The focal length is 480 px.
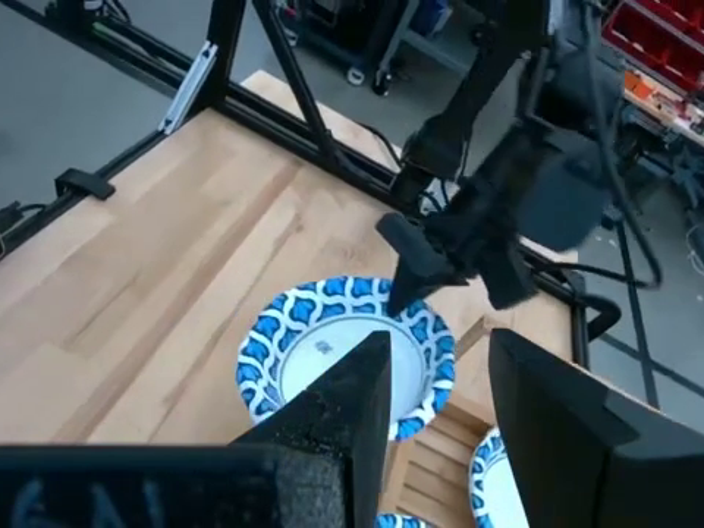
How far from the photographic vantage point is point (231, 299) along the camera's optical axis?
1.928 ft

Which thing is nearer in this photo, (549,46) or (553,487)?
(553,487)

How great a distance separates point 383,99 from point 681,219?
254.4 cm

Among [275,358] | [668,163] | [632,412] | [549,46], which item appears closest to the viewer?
[632,412]

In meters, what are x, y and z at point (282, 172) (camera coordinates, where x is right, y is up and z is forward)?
(-0.110, 0.147, 0.774)

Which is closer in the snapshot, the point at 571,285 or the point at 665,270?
the point at 571,285

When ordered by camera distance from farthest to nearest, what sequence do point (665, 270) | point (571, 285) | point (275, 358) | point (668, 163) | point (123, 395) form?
point (665, 270) > point (668, 163) > point (571, 285) > point (123, 395) > point (275, 358)

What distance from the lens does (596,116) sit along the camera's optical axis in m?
0.340

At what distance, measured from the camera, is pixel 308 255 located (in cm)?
67.8

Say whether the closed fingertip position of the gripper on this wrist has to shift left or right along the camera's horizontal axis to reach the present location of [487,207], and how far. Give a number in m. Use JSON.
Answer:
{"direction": "right", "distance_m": 0.089}

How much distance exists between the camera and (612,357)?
2.125 m

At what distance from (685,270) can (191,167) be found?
3.352 metres

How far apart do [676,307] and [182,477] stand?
3.250m

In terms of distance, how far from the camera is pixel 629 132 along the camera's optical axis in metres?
2.669

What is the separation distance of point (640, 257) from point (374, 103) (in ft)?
6.387

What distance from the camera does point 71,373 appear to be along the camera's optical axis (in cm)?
47.3

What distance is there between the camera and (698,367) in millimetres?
2330

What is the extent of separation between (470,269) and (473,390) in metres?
0.286

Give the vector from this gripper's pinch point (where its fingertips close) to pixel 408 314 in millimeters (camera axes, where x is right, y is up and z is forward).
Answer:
(35, -29, 344)

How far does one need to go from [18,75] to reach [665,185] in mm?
4319

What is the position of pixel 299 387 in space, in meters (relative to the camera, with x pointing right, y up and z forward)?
(-0.046, -0.113, 0.435)

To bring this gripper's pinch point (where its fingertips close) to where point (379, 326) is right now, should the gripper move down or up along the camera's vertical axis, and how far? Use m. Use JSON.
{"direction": "down", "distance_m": 0.043}

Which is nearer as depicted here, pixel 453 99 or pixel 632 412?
pixel 632 412

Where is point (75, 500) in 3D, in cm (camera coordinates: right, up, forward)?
(-2.1, -1.8, 3.8)

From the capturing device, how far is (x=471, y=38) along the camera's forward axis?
316.6 centimetres

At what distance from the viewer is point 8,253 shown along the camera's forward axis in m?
0.523

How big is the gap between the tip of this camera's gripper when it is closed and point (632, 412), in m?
0.049
